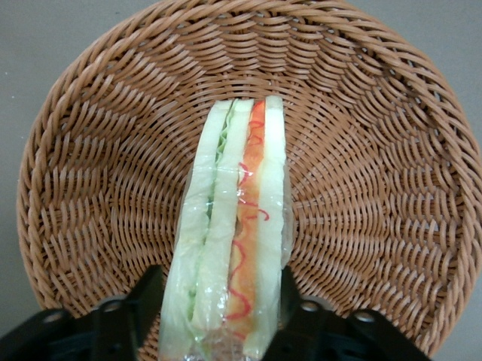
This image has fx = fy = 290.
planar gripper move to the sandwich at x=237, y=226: right: 0.01 metres and up: 0.04 metres
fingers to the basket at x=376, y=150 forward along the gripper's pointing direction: 0.06 metres
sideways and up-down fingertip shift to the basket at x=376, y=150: right: 0.11 metres and up: 0.07 metres
